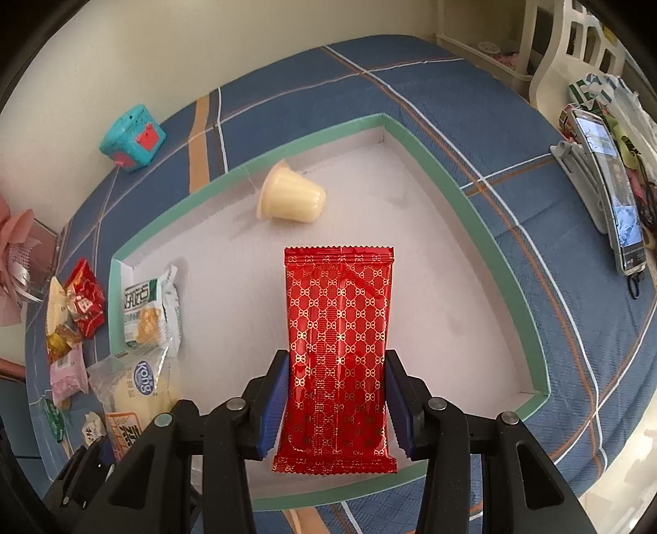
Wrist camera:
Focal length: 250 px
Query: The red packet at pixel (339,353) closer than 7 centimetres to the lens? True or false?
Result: False
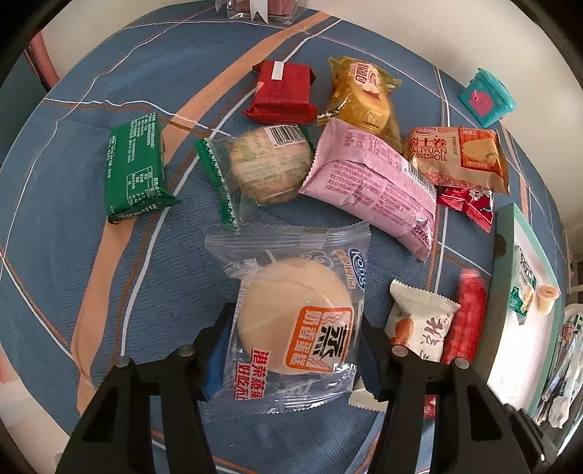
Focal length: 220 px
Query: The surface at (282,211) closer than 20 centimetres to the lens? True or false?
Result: True
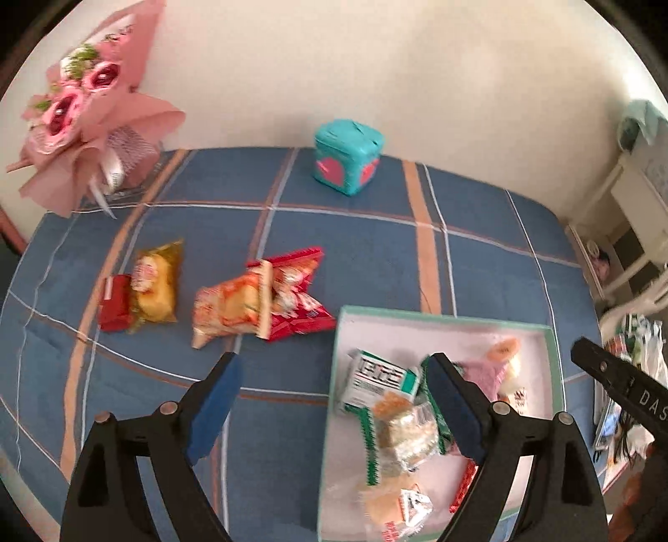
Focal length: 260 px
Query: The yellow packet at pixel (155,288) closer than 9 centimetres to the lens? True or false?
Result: False
